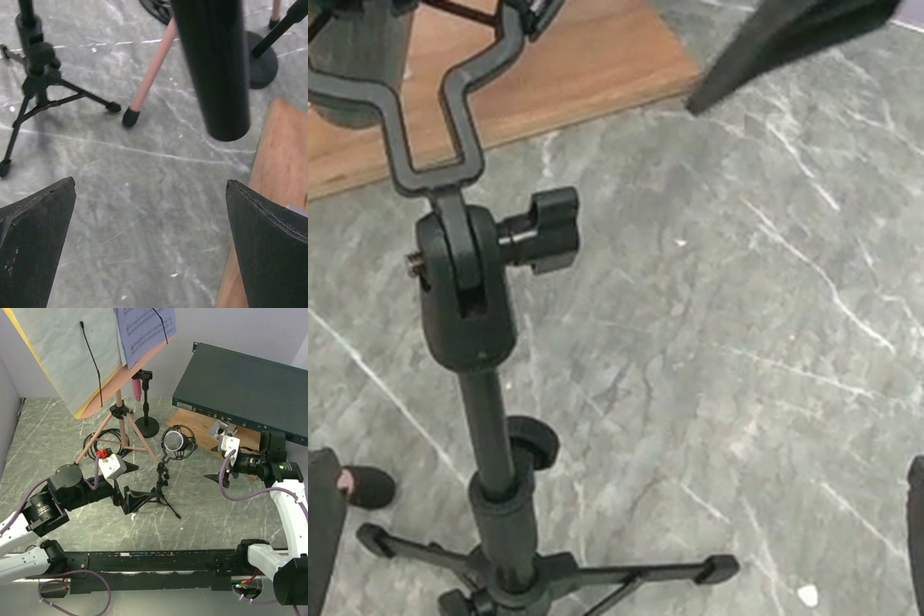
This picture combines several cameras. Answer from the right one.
Which is at a greater distance from the camera, pixel 866,285 or the tripod holder at 490,496? Answer in a sentence.
Between the tripod holder at 490,496 and pixel 866,285, the one that lies farther from the camera is pixel 866,285.

Camera-to-pixel 450,521 range? Answer in a sentence.
Pixel 450,521 appears at a camera distance of 458 mm.

What's the spatial distance between pixel 368,51 and the tripod holder at 490,496? Tell me briefly.
Straight-line distance, pixel 368,51 to the tripod holder at 490,496: 133 mm.

Range to pixel 425,414? Answer in a sentence.
Measured from the camera, pixel 425,414 is 494 mm away.

Which is closer: pixel 409,435, pixel 368,51? Answer in a sentence.
Of the two, pixel 409,435 and pixel 368,51, the one nearest the camera is pixel 368,51.

Find which of pixel 784,542 and pixel 734,167 lies farther from the camera. Answer in a sentence.
Comparing pixel 734,167 and pixel 784,542, the more distant object is pixel 734,167.

